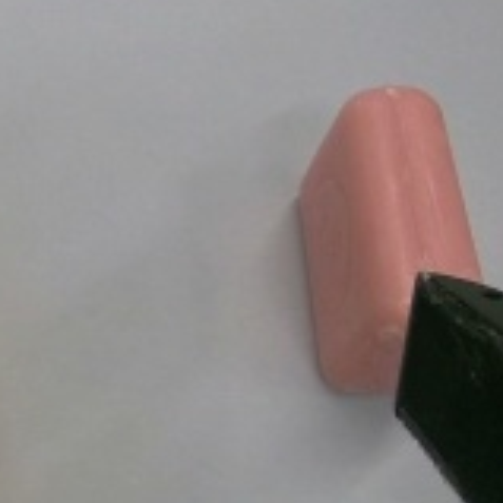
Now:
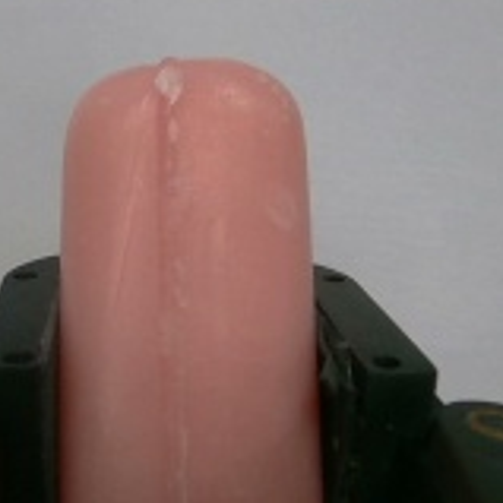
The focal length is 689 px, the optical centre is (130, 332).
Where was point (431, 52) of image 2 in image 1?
[457, 99]
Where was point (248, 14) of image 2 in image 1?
[334, 67]
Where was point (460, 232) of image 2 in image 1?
[479, 210]
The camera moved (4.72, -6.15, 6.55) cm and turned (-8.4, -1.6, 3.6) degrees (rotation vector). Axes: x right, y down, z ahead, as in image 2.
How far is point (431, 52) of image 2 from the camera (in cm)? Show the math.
In image 1: (457, 99)
Lens distortion: small
With the camera's turn undone = (457, 99) rotated by (8.4, 1.6, -3.6) degrees = (484, -48)
Parallax in y = -48 - 52 = -100 px
Pixels from centre = -48 - 332 = -380 px
Depth = (focal length * move down - pixels from centre * move ahead) / parallax = (689 * (-6.15) - (-380) * 6.55) / (-100) = (-4237.35 - (-2489)) / (-100) = -1748.35 / (-100) = 17.5 cm
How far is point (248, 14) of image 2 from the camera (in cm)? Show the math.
In image 1: (334, 67)
Lens distortion: small
With the camera's turn undone = (334, 67) rotated by (8.4, 1.6, -3.6) degrees = (349, -74)
Parallax in x = 349 - 248 = 101 px
Pixels from centre = 349 - 130 = 219 px
Depth = (focal length * move right - pixels from centre * move ahead) / parallax = (689 * 4.72 - 219 * 6.55) / 101 = (3252.08 - 1434.45) / 101 = 1817.63 / 101 = 18.0 cm
